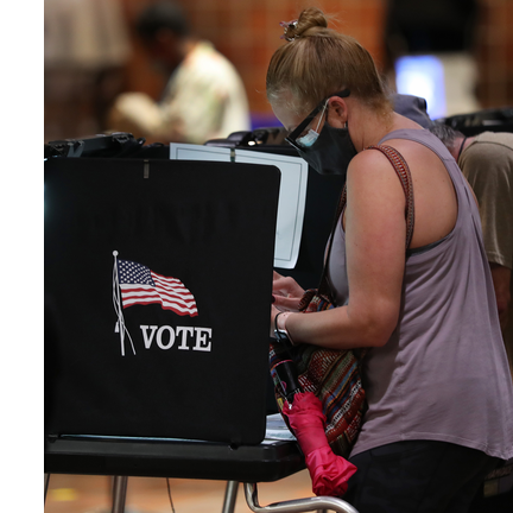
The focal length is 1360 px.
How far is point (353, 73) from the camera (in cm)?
255.6
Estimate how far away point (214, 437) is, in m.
2.474
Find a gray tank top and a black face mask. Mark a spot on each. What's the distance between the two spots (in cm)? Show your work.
Gray tank top: at (439, 341), depth ≈ 250.4 cm
Black face mask: at (325, 144), depth ≈ 261.1 cm
Difference in the image plane ≈ 42.8 cm
Depth difference = 261.1 - 250.4 = 10.7 cm
Straight-line distance = √(difference in the image plane² + depth difference²) = √(42.8² + 10.7²) = 44.1 cm
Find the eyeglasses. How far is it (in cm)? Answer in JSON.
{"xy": [310, 119], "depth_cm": 257.8}
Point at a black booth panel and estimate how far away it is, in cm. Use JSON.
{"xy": [170, 244], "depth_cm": 247.5}
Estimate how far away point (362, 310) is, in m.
2.445
